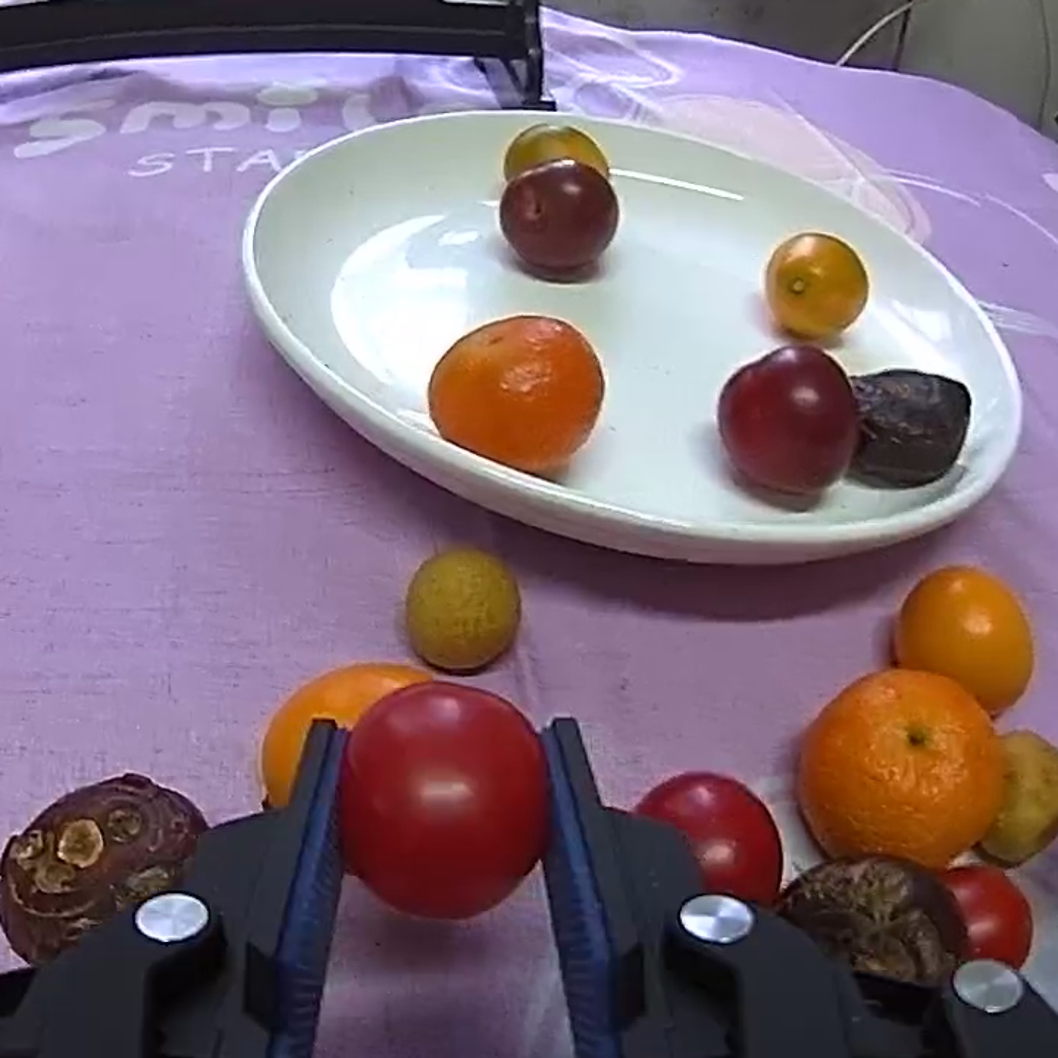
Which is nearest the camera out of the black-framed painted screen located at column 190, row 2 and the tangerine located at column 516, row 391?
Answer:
tangerine
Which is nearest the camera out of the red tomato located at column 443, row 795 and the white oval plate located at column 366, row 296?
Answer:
red tomato
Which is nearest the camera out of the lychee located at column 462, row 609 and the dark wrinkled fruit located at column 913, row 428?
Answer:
lychee
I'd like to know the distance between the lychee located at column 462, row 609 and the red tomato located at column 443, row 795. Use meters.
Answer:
0.087
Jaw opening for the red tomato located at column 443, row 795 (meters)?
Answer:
0.025
